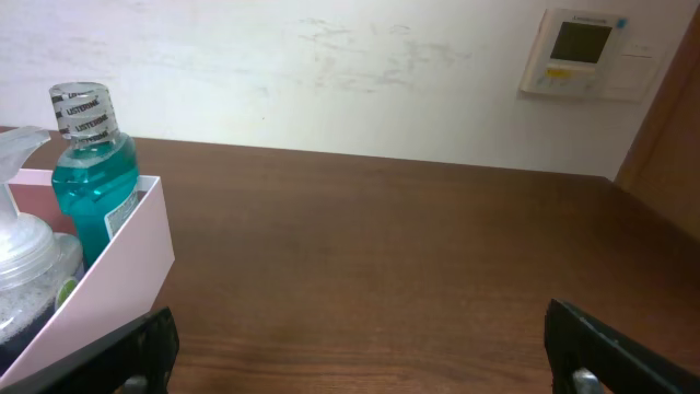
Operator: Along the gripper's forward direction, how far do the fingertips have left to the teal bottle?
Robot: 14.4 centimeters
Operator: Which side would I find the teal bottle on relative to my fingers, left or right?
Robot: left
